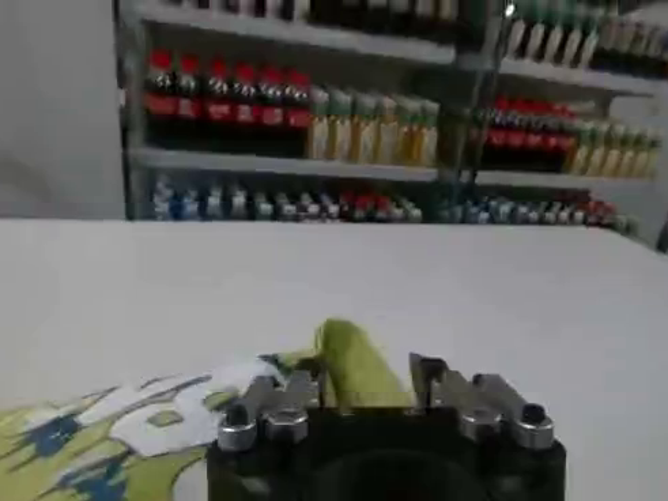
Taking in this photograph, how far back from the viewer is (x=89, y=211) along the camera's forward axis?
5.759 feet

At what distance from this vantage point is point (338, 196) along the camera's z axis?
1.524m

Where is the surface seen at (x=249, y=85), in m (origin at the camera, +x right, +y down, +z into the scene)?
(-0.230, -0.451, 1.236)

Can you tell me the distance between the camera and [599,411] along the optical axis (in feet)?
1.065

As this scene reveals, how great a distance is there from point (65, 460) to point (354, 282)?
30.3cm

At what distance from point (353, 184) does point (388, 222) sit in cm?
19.1

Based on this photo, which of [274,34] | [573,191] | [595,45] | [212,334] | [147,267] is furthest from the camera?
[573,191]

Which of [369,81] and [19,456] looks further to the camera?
[369,81]

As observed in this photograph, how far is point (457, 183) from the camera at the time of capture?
4.577ft

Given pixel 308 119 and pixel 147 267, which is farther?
pixel 308 119

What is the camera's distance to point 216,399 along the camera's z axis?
0.290 metres

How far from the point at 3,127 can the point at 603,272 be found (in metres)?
1.866

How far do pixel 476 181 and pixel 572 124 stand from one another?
16.63 inches

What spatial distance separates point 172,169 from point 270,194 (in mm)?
324

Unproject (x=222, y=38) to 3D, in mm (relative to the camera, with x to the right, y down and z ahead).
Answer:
(-354, -672, 1437)

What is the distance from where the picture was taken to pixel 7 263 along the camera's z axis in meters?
0.434

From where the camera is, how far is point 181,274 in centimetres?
45.3

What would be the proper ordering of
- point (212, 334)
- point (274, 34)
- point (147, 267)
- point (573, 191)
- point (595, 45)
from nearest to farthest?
point (212, 334) < point (147, 267) < point (274, 34) < point (595, 45) < point (573, 191)

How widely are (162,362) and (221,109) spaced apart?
1.026 meters

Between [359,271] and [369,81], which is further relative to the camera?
[369,81]

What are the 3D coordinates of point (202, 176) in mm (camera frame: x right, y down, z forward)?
(-426, -240, 1465)

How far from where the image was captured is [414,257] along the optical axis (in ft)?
1.829

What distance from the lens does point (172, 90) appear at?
3.880ft
